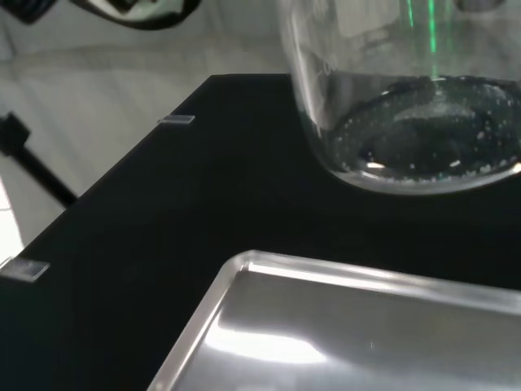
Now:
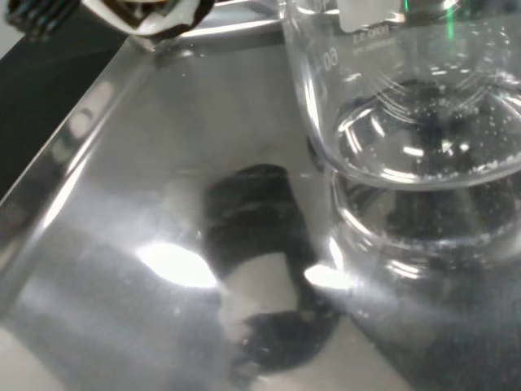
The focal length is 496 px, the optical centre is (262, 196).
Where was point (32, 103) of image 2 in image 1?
[125, 232]
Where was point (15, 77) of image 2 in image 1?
[112, 203]
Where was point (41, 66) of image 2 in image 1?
[132, 198]
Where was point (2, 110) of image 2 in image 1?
[101, 231]
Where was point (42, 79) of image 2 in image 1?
[133, 211]
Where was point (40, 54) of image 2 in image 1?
[132, 186]
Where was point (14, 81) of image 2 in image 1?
[110, 206]
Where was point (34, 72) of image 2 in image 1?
[127, 202]
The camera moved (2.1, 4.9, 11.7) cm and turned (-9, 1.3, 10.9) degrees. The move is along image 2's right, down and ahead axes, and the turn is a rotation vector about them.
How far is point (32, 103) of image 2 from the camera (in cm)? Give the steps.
Match in image 1: (125, 232)
Lens distortion: small
With the camera's turn undone = (125, 232) rotated by (9, -1.3, -10.9) degrees = (115, 181)
Disparity in x = 115 - 32 = 83 px
Pixels from centre = 115 - 262 = -147 px
Depth = (focal length * move right - pixels from centre * move ahead) / disparity = (496 * 2.1 - (-147) * 11.7) / 83 = (1041.6 - (-1719.9)) / 83 = 2761.5 / 83 = 33.3 cm
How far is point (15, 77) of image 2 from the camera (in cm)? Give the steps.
Match in image 1: (112, 203)
Lens distortion: small
With the camera's turn undone = (112, 203) rotated by (9, -1.3, -10.9) degrees = (95, 155)
Disparity in x = 95 - 15 = 80 px
Pixels from centre = 95 - 262 = -167 px
Depth = (focal length * move right - pixels from centre * move ahead) / disparity = (496 * 2.1 - (-167) * 11.7) / 80 = (1041.6 - (-1953.9)) / 80 = 2995.5 / 80 = 37.4 cm
